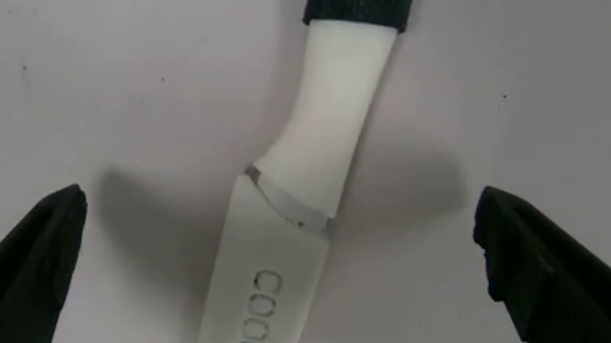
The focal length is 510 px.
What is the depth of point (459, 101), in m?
0.12
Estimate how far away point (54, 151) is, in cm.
12.0
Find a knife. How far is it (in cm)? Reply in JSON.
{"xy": [287, 190], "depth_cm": 11.7}
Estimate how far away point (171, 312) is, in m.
0.13
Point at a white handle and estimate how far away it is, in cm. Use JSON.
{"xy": [304, 165], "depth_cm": 11.4}
